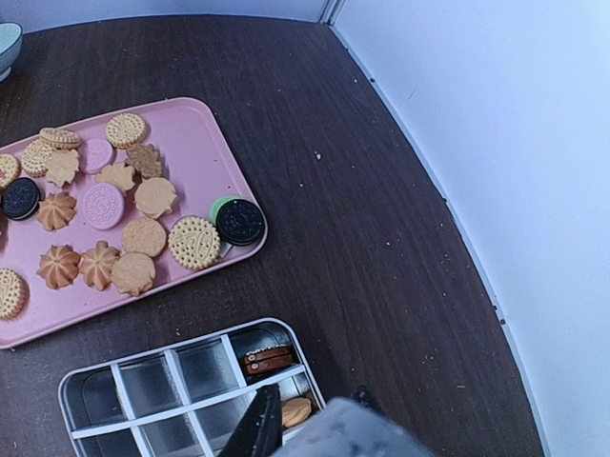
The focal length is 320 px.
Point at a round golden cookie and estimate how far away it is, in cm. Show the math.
Position in the image: (193, 240)
Edges: (171, 254), (217, 231)
Span in pixels = sqrt((217 - 171)**2 + (254 - 231)**2) = 51 px
Real span ~ 4.6 cm
Distance from the camera = focal length * real span / span in pixels = 320 * 4.6 / 51 = 28.9 cm
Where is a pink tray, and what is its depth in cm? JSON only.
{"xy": [202, 168], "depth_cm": 33.3}
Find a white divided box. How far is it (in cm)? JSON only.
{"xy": [189, 421], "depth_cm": 18.8}
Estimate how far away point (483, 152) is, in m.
0.407
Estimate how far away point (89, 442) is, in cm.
15.7
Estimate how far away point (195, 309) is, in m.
0.268
